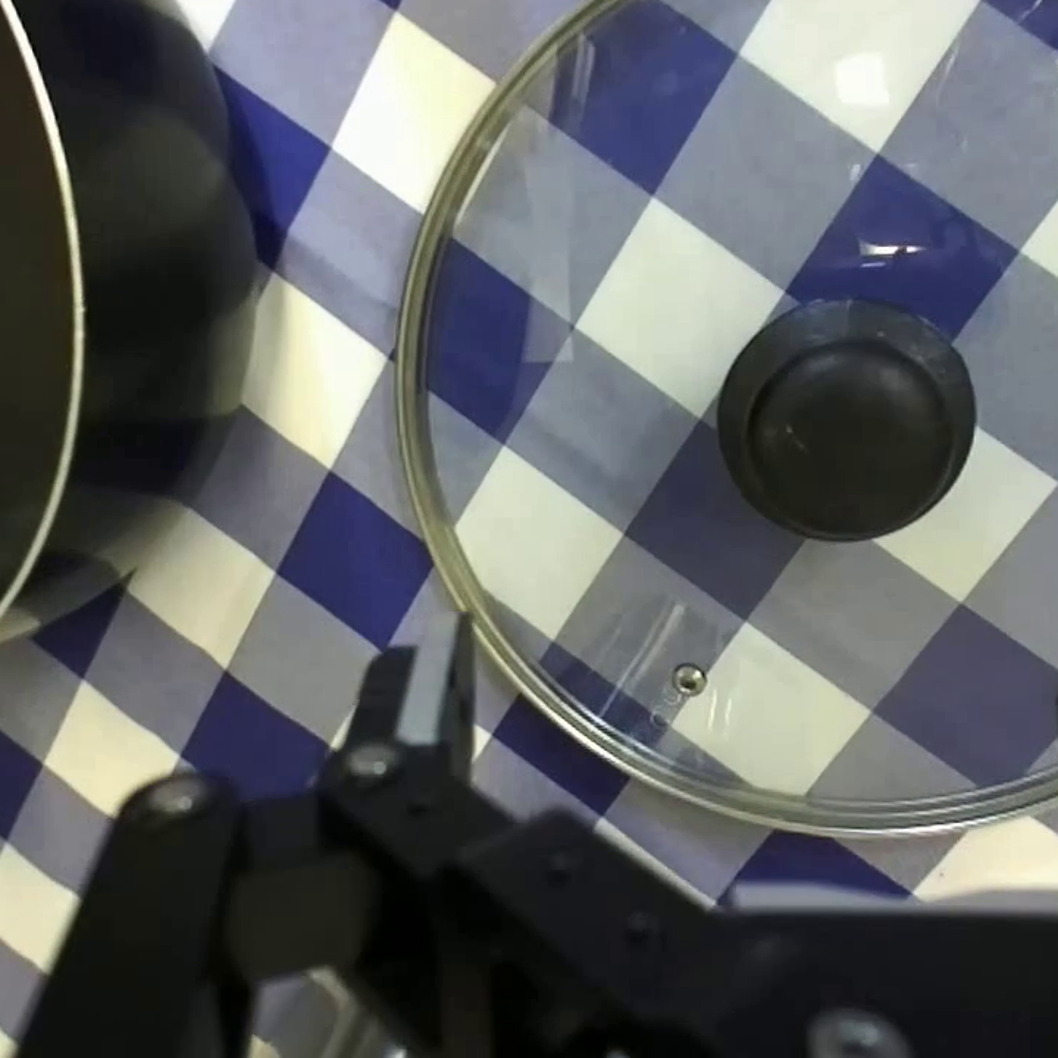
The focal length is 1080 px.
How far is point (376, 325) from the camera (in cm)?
32.0
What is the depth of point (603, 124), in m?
0.289
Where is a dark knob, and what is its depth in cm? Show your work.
Pixel: (847, 419)
Edges: (716, 420), (976, 420)
Span in pixels = 976 - 716 = 260 px
Actual span ≈ 6.0 cm
Depth = focal length · actual span / span in pixels = 1080 · 6.0 / 260 = 24.9 cm
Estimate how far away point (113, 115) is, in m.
0.235
